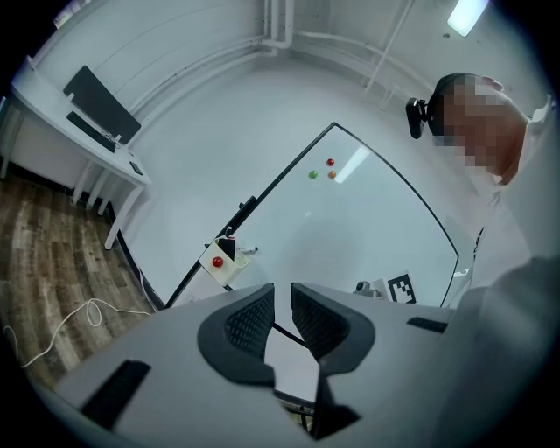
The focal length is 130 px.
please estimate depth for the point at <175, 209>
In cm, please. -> Around 48.6 cm.
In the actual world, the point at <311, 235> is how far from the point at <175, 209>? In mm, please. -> About 583 mm.
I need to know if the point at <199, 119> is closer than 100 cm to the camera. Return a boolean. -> true
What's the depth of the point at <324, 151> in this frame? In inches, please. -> I'd say 21.0 in.
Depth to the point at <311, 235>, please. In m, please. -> Close to 0.468 m.
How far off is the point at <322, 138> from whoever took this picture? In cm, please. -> Estimated at 54.6 cm.
